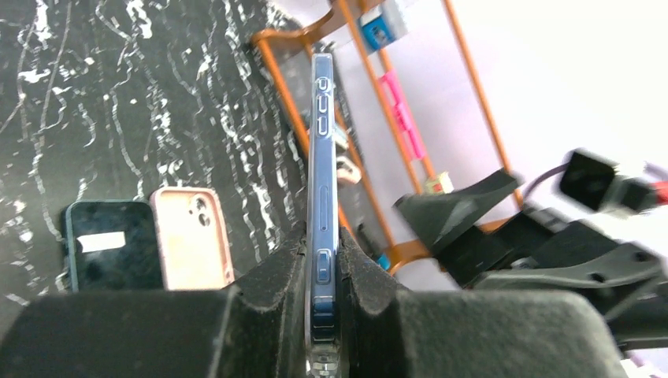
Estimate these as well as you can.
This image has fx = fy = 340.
> which is deeper the surface at (98, 178) or the surface at (465, 35)
the surface at (465, 35)
> What's nearer the camera in this picture, the surface at (25, 254) or the surface at (621, 50)?
the surface at (25, 254)
> please estimate depth for the surface at (563, 71)
0.65 metres
> From the camera, how far is the surface at (588, 68)?
0.63 metres
